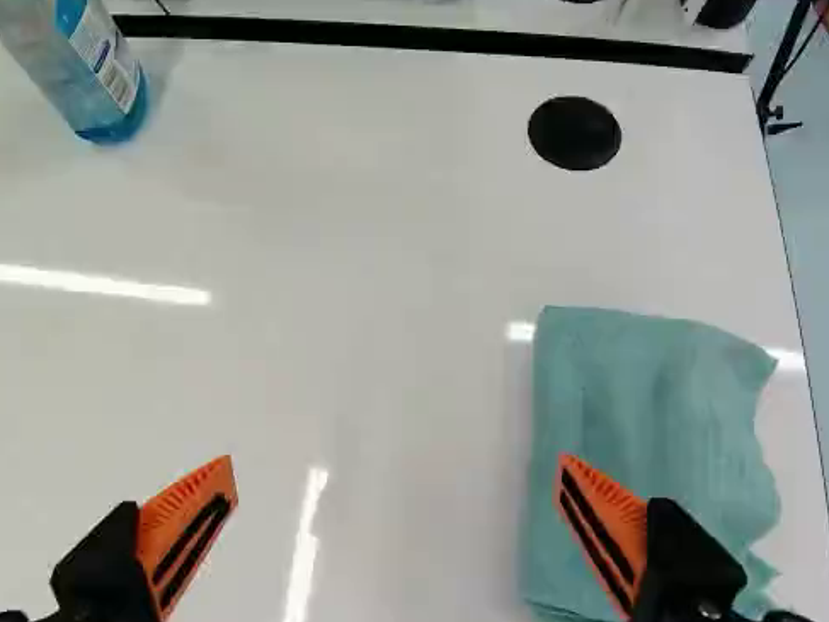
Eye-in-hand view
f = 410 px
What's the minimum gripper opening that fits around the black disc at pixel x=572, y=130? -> Close to 3.6 inches.
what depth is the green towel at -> Somewhere near 11.8 inches.
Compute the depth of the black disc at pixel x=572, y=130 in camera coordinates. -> That's 15.6 inches.
